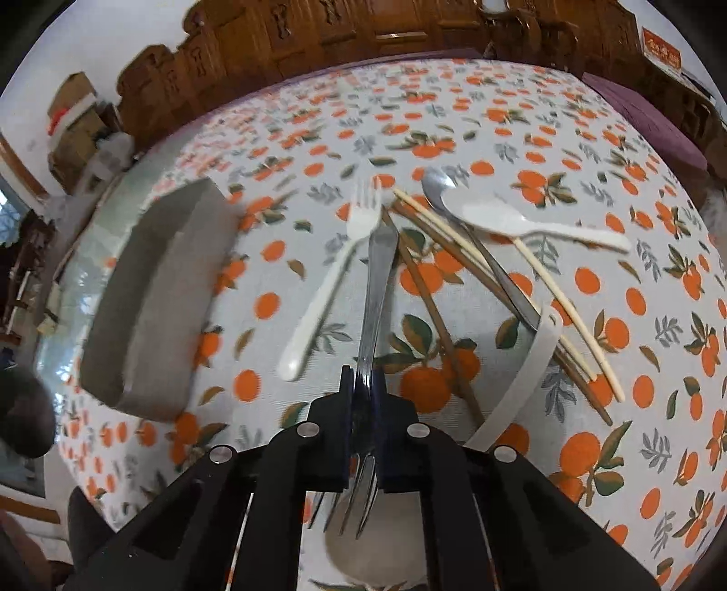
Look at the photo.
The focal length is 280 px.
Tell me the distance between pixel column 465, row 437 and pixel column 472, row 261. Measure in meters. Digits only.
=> 0.104
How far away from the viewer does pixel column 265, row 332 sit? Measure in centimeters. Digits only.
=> 17.8
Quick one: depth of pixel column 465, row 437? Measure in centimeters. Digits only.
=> 12.2
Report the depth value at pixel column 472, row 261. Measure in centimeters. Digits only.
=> 16.4
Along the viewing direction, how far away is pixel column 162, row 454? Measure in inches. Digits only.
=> 6.0
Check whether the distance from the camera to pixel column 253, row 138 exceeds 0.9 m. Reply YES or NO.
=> NO
